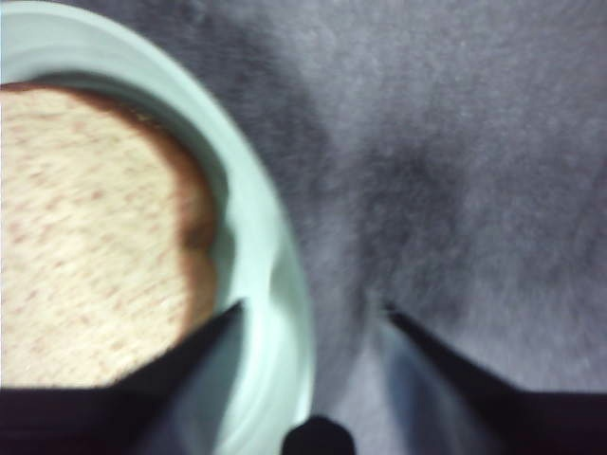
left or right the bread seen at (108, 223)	left
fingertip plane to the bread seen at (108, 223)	1.7 centimeters
